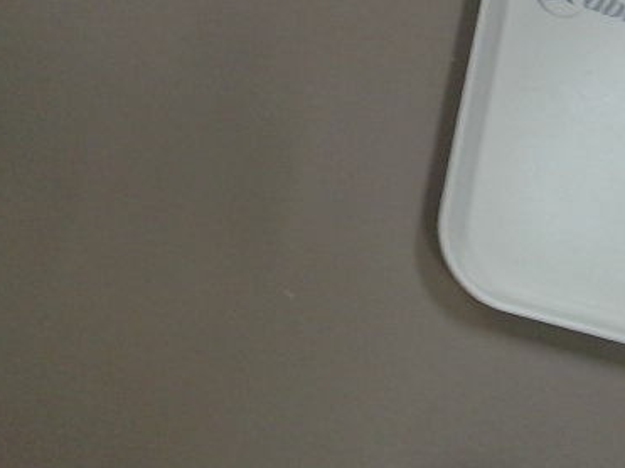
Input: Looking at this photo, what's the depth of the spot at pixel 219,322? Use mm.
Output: Approx. 332 millimeters.
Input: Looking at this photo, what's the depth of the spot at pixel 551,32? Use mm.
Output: Approx. 381 millimeters.
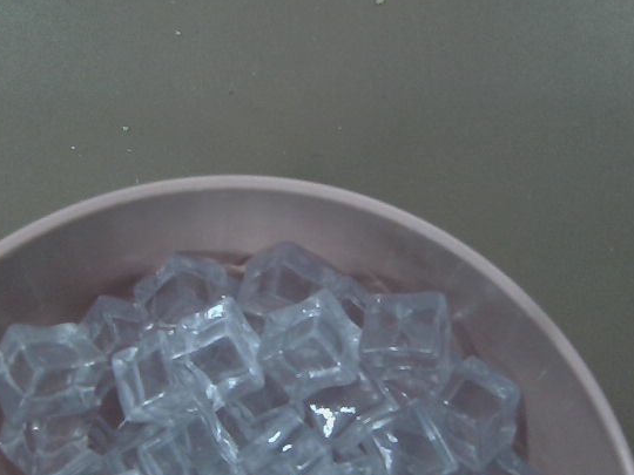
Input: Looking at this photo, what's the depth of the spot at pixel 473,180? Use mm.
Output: Approx. 232 millimeters.
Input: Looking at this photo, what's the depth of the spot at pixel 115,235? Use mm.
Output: Approx. 212 millimeters.
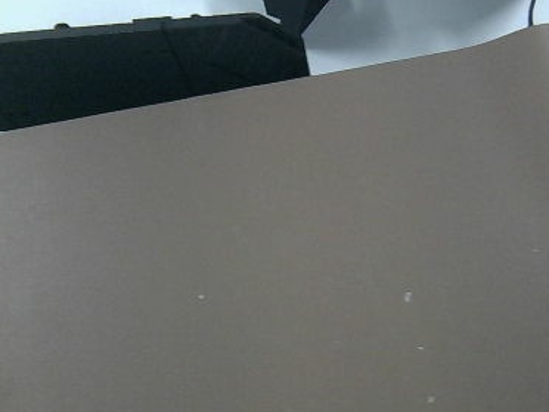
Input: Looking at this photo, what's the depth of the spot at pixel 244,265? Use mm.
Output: Approx. 500 millimeters.
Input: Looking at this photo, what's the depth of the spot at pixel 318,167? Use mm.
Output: Approx. 527 millimeters.
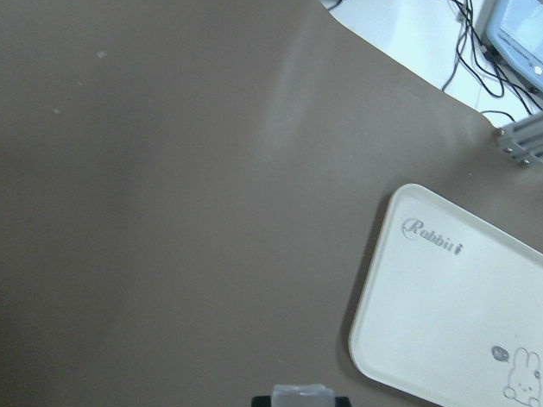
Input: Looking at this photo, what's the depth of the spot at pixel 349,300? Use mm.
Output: Approx. 410 millimeters.
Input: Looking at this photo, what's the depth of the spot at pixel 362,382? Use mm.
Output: Approx. 395 millimeters.
